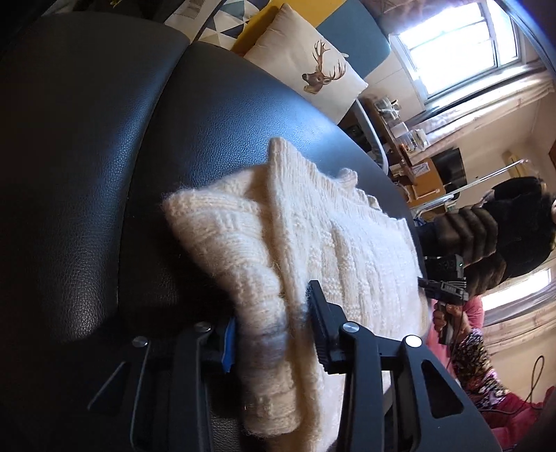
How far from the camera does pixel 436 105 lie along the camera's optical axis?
1.101 meters

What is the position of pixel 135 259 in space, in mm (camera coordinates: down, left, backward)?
(14, 71, -91)

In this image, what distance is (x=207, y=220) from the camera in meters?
0.102

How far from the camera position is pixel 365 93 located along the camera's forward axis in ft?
3.666

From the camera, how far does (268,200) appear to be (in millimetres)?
133

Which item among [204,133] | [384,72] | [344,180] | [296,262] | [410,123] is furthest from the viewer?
[410,123]

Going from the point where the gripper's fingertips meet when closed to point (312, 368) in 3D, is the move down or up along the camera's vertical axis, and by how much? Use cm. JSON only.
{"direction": "down", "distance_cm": 3.0}

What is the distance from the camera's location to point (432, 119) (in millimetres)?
1141

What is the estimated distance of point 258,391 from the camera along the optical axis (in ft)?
0.266

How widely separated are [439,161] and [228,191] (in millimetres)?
2760

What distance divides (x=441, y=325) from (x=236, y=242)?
525 mm

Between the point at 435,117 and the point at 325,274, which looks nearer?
the point at 325,274

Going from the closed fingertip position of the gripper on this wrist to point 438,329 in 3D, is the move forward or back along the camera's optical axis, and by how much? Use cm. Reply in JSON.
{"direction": "forward", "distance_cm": 22.8}

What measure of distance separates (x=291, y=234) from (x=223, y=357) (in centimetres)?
7.7

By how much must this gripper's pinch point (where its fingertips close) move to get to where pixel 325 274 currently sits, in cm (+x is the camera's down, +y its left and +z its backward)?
(-0.5, -3.6, -1.5)

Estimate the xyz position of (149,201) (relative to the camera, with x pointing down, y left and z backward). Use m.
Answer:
(-0.017, 0.070, -0.104)

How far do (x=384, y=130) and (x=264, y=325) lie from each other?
4.554 feet

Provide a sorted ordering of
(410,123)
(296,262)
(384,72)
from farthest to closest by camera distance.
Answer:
(410,123) → (384,72) → (296,262)

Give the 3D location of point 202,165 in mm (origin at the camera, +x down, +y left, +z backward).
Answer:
(-44, 49, -134)

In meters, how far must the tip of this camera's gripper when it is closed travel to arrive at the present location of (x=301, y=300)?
0.034

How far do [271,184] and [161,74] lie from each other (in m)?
0.133

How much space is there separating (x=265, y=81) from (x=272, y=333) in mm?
294

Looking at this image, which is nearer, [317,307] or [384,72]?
[317,307]

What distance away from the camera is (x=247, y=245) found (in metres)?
0.105

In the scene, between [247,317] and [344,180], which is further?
[344,180]

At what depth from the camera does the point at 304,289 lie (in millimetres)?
105

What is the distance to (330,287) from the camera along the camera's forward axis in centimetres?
14.3
